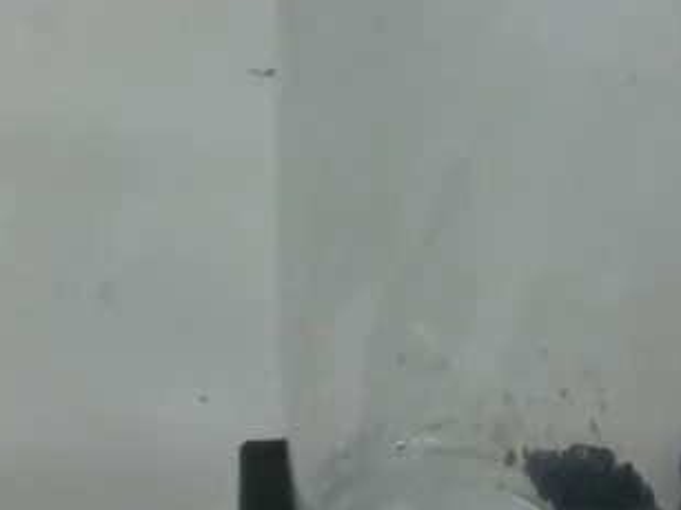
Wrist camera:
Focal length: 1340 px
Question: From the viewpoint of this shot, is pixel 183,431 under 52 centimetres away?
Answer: Yes.

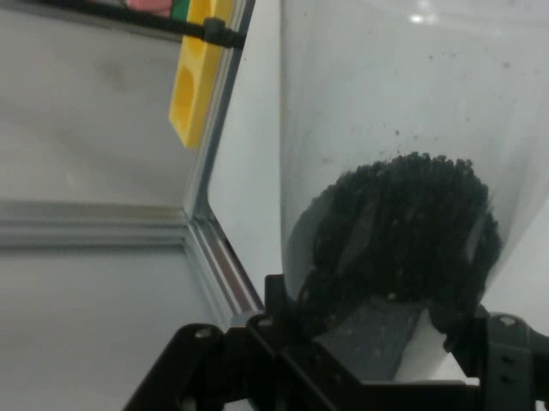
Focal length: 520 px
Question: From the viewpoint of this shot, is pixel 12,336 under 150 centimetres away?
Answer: Yes.

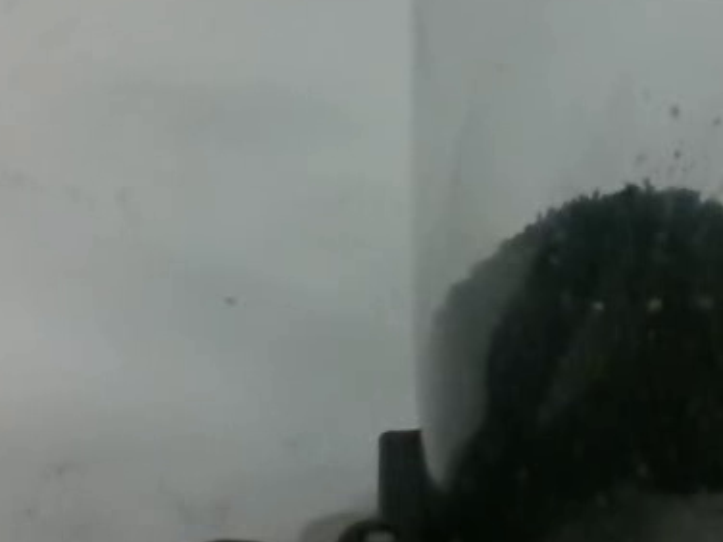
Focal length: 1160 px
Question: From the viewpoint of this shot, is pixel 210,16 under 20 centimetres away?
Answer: No.

